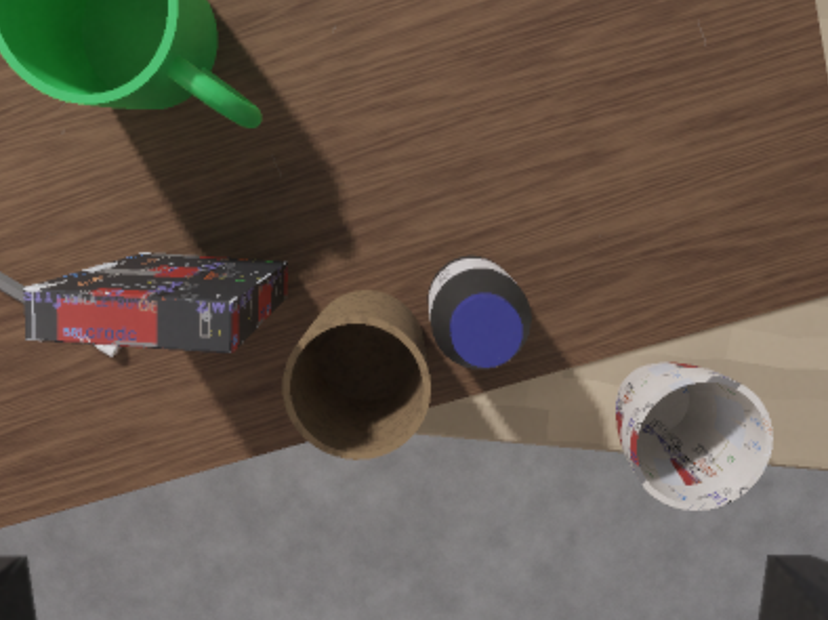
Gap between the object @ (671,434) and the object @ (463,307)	6.0 cm
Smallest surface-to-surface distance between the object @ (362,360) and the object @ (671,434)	9.5 cm
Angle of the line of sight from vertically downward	9°
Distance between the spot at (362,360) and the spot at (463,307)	11.4 cm
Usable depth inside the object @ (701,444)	7.6 cm
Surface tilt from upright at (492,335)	90°
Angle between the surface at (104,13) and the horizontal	0°
